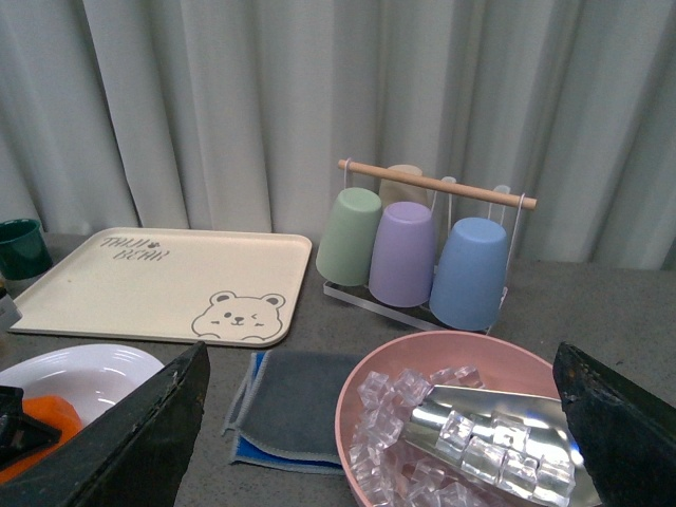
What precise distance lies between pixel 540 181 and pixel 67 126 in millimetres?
748

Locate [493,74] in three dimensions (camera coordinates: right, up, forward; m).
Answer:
(0.221, 0.263, 0.595)

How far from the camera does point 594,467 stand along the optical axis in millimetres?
87

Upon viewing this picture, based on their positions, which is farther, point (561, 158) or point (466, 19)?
point (561, 158)

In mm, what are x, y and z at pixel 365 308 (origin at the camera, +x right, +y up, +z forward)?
(38, -69, 575)

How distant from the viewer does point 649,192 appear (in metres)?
0.64

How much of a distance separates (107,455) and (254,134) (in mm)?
614

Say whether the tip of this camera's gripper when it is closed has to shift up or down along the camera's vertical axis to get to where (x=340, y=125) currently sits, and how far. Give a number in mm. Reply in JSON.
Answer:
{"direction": "up", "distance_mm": 215}

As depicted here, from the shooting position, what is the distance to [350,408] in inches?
12.88

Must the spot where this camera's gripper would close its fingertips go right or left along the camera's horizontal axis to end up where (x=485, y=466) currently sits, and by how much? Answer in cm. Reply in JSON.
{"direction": "right", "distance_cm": 9.4}

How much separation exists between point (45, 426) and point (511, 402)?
1.217ft

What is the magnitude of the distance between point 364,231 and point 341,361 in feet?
0.49

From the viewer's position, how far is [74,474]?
0.06 meters

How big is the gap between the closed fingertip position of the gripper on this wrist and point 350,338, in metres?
0.43

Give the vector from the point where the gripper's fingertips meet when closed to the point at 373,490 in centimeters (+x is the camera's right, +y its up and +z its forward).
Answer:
(1.7, -14.1, 19.4)

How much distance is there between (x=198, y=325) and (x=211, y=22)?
393 millimetres

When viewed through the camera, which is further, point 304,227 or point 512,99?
point 304,227

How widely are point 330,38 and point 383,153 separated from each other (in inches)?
7.50

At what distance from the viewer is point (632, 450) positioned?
7.6 cm

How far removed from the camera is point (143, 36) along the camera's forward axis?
57.0cm

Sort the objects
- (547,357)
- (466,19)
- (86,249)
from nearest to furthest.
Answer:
(547,357), (466,19), (86,249)

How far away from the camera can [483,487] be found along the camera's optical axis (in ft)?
0.93

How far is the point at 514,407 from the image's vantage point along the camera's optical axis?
0.32 meters

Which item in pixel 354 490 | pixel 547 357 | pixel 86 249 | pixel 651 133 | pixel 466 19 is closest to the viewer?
pixel 354 490

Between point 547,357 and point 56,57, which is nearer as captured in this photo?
point 547,357

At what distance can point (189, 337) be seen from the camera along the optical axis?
520mm

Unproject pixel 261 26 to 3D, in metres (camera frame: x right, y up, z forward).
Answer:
(-0.104, 0.314, 0.566)
